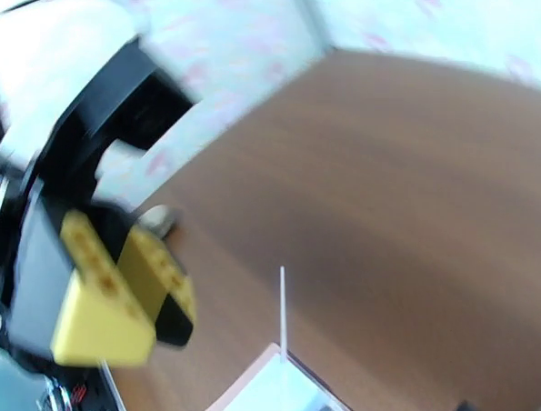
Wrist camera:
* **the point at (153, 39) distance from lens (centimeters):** 64.1
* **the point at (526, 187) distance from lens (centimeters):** 33.8
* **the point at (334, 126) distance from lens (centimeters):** 56.4
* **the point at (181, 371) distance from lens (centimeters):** 37.6
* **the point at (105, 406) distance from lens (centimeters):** 37.3
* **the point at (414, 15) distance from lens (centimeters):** 58.4
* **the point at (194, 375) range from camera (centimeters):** 36.5
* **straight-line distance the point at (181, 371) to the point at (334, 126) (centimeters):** 39.9
